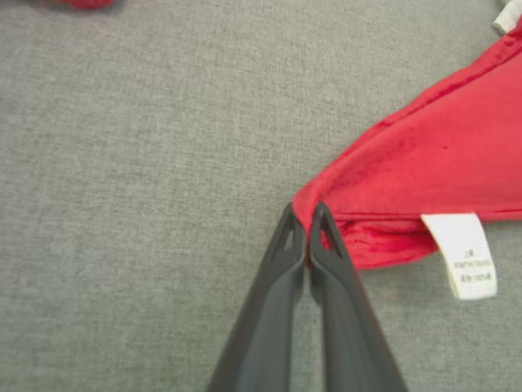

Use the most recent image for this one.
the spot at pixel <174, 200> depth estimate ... 12.2 cm
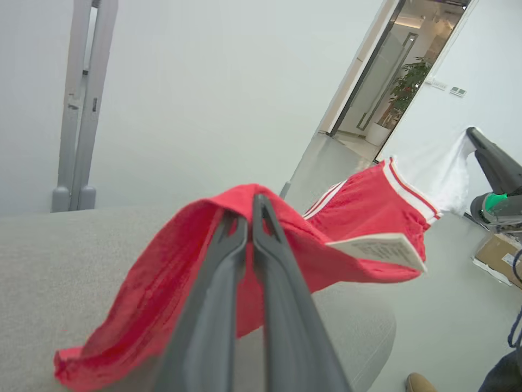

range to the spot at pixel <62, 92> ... 55.8 cm
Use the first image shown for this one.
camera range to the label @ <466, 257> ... 10.3 cm
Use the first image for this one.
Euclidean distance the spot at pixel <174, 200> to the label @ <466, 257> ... 10.9 cm
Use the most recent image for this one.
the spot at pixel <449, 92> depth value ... 341.1 cm
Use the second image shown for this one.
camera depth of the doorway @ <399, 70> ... 411.2 cm
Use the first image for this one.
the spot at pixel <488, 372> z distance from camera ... 12.2 cm
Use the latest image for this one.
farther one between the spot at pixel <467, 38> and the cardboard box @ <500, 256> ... the spot at pixel <467, 38>
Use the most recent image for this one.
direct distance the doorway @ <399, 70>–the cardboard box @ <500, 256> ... 309.8 cm
